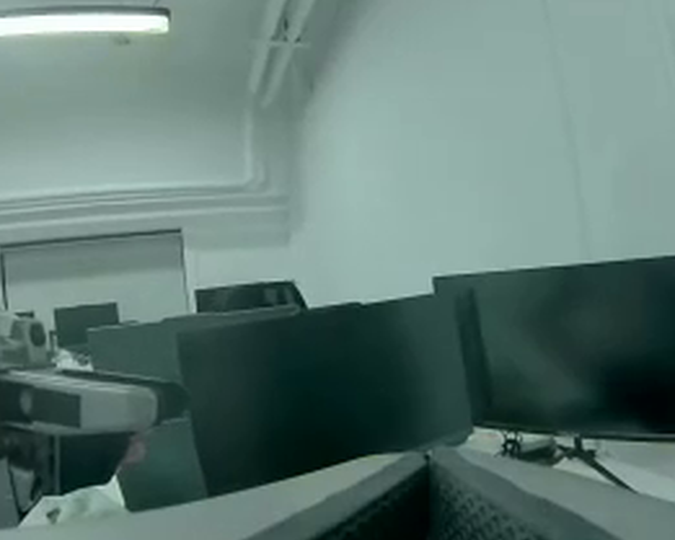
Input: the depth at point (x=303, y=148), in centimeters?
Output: 321.7 centimeters
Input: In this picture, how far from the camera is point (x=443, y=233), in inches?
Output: 54.8 inches
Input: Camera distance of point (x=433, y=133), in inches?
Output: 54.9 inches
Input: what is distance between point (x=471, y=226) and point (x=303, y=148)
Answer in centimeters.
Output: 228.7 centimeters
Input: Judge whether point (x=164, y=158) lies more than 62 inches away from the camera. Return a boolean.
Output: true
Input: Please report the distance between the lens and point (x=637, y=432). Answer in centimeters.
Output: 57.7 centimeters
